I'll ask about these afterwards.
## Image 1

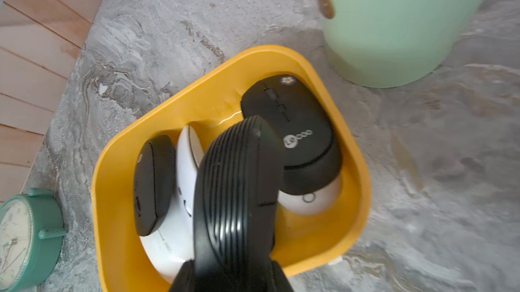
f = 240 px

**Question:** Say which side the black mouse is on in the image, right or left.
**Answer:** left

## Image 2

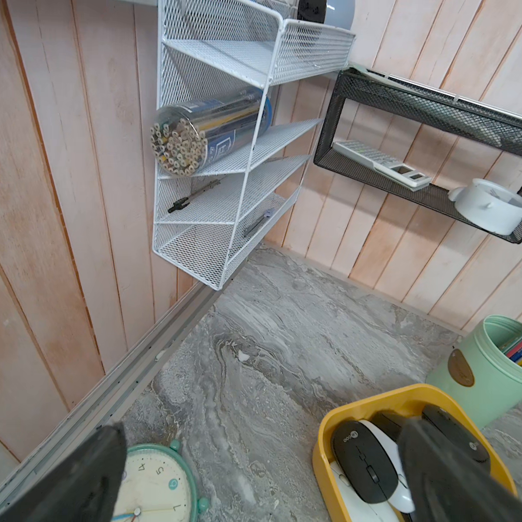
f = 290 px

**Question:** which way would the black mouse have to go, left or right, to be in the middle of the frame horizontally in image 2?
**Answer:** left

